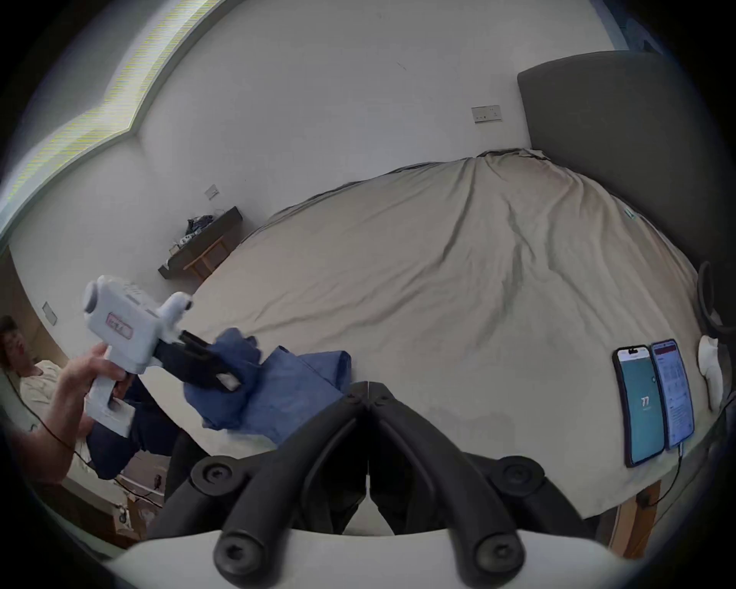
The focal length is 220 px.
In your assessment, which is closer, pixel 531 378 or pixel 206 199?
pixel 531 378

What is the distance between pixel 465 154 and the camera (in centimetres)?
106.1

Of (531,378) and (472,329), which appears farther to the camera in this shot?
(472,329)

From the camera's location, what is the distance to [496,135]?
914 mm

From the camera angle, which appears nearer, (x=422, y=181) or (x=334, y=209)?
(x=422, y=181)

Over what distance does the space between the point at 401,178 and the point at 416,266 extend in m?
0.840

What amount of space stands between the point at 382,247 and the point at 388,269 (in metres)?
0.110

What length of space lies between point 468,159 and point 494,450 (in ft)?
4.362

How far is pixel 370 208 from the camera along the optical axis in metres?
0.820

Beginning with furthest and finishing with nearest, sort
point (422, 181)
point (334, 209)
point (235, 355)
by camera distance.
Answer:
point (334, 209) > point (422, 181) > point (235, 355)

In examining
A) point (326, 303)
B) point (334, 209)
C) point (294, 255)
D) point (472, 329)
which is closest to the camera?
point (472, 329)

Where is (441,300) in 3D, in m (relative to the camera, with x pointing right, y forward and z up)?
(0.122, 0.350, -0.008)

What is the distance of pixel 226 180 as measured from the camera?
144.1 cm

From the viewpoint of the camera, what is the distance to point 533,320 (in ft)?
0.836

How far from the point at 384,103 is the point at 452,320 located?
51.45 inches

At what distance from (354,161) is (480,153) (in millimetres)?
797

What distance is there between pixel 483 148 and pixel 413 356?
4.436 ft

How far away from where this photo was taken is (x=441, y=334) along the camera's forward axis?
0.302m

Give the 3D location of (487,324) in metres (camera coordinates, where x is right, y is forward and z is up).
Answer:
(0.172, 0.284, -0.042)

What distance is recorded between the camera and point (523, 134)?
33.33 inches

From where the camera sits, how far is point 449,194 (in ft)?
2.201

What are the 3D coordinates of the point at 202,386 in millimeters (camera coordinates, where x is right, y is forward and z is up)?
(-198, 198, -110)

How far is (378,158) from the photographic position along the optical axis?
120.2cm
